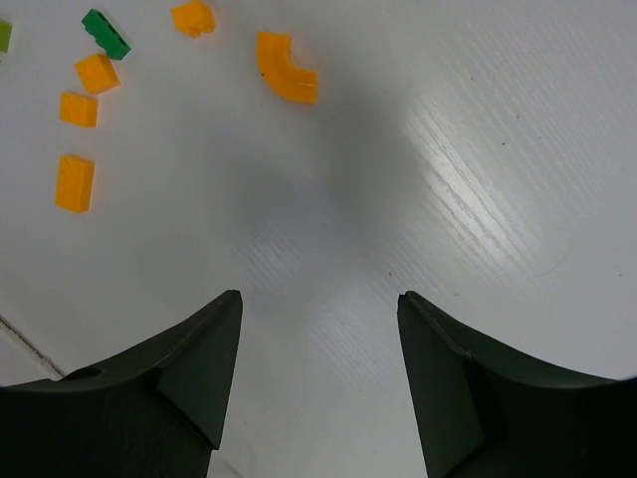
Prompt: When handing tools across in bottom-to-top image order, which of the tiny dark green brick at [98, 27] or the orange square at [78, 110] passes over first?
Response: The orange square

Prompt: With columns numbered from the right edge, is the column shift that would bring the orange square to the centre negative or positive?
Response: Negative

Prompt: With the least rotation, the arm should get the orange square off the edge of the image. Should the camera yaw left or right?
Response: Right

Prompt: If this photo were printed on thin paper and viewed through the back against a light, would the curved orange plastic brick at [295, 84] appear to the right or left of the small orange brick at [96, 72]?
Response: Left

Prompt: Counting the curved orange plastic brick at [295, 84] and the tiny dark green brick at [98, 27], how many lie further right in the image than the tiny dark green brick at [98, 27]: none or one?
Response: One

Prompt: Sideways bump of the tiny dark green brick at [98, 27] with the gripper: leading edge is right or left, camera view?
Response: Left

